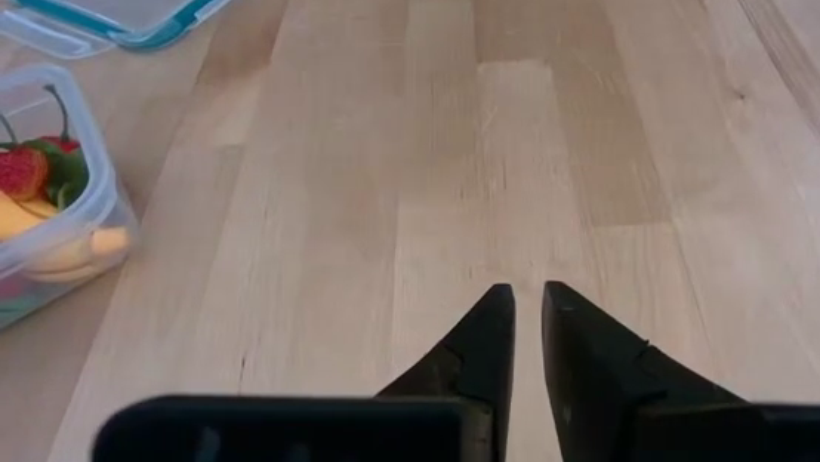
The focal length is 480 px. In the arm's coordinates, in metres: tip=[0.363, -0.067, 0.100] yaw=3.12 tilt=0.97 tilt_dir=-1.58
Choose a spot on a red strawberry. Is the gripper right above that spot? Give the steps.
Red strawberry: at (24, 165)
Going straight down, the gripper lands at: (511, 422)
Offset right in the image ≈ -0.226 m
Offset up in the image ≈ 0.105 m
Image right, in the arm's axes = (cos(yaw), sin(yaw)) = (cos(3.12), sin(3.12)) = (-1.000, 0.022)
Image up, in the arm's axes = (-sin(yaw), cos(yaw)) = (-0.022, -1.000)
Move = offset right × image right + offset up × image up = -0.226 × (-1.000, 0.022) + 0.105 × (-0.022, -1.000) = (0.224, -0.110) m
Target = tip + move = (0.363, -0.067) + (0.224, -0.110) = (0.587, -0.177) m
Length of the move = √(0.224² + (-0.110)²) = 0.250 m
Lined up (within 0.02 m)? 0.250 ≥ 0.02, so no
